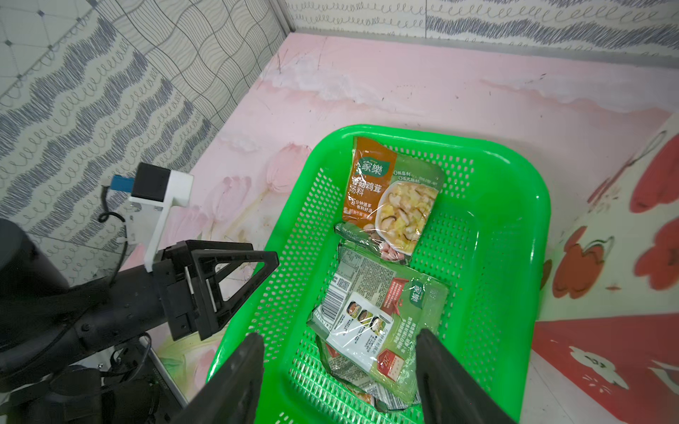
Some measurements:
(1) From the wrist camera's view, which side of the packet at (x=394, y=186) faces toward the gripper: left or right?
[a] left
[b] right
Solution: [a] left
(2) Would the part of the basket at (x=479, y=249) survive a crop that discards the left half of the image?
[a] yes
[b] no
Solution: [a] yes
(3) Suppose the basket at (x=479, y=249) gets flicked horizontally so it crosses the whole picture before leaving. Does it go right or left?
[a] left
[b] right
Solution: [a] left
